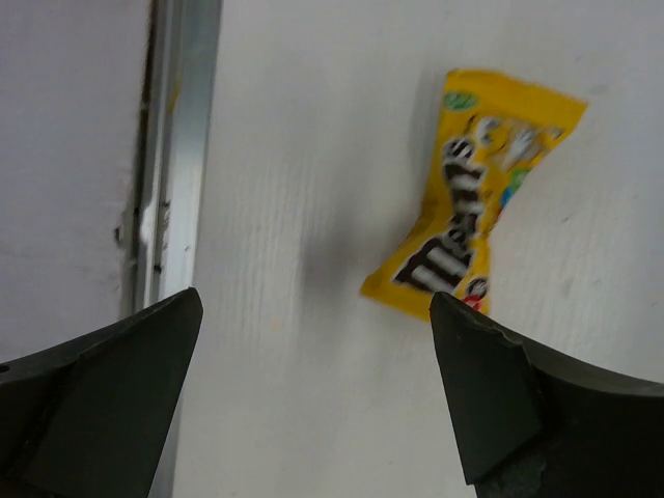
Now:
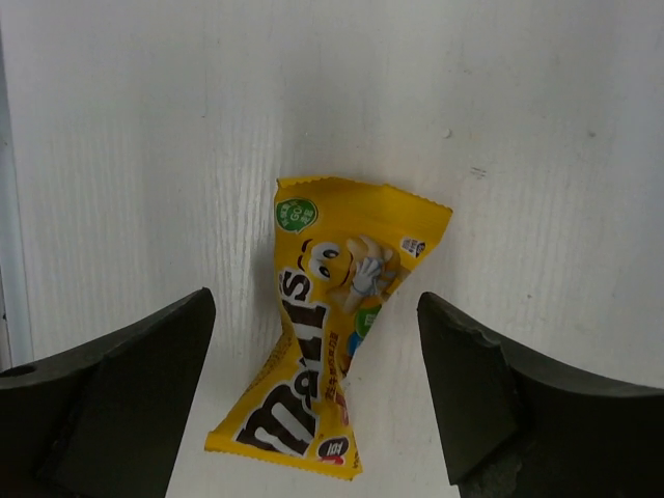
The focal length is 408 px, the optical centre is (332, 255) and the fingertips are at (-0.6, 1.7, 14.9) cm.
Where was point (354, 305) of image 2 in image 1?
[510, 165]
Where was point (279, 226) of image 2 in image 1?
[446, 108]
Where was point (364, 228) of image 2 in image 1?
[518, 111]
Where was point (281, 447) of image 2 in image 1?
[435, 283]
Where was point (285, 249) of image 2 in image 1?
[451, 126]
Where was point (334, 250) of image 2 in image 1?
[495, 124]
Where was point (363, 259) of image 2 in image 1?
[518, 132]
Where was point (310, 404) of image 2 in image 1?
[465, 245]
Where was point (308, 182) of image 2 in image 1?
[473, 75]
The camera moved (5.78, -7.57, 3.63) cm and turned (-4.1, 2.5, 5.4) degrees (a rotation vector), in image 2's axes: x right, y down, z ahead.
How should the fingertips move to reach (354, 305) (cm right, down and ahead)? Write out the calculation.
Match in image 1: (510, 165)
Lens distortion: small
Without the rotation = (510, 165) rotated by (4.1, -2.5, -5.4) degrees = (482, 120)
Disparity in y = 120 - 305 = -185 px
Pixels from centre = 120 - 255 = -135 px
Depth = (focal length * move down - pixels from centre * move ahead) / disparity = (408 * (-7.57) - (-135) * 3.63) / (-185) = (-3088.56 - (-490.05)) / (-185) = -2598.51 / (-185) = 14.0 cm
Right of the camera = (x - centre x) * depth / focal length = (354 - 332) * 14.0 / 408 = 0.8 cm
Down from the camera = (y - centre y) * depth / focal length = (305 - 255) * 14.0 / 408 = 1.7 cm
Offset = (right, down, depth) - fingertips = (0.8, 1.7, 14.0) - (-0.6, 1.7, 14.9) = (1.4, 0.0, -0.9) cm
Between the fingers? yes
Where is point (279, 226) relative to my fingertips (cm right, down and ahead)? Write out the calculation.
Match in image 1: (446, 108)
Lens distortion: small
Without the rotation = (446, 108) rotated by (4.1, -2.5, -5.4) degrees = (414, 66)
Disparity in y = 66 - 226 = -160 px
Pixels from centre = 66 - 255 = -189 px
Depth = (focal length * move down - pixels from centre * move ahead) / disparity = (408 * (-7.57) - (-189) * 3.63) / (-160) = (-3088.56 - (-686.07)) / (-160) = -2402.49 / (-160) = 15.0 cm
Right of the camera = (x - centre x) * depth / focal length = (279 - 332) * 15.0 / 408 = -1.9 cm
Down from the camera = (y - centre y) * depth / focal length = (226 - 255) * 15.0 / 408 = -1.1 cm
Offset = (right, down, depth) - fingertips = (-1.9, -1.1, 15.0) - (-0.6, 1.7, 14.9) = (-1.3, -2.8, 0.1) cm
Between the fingers? no
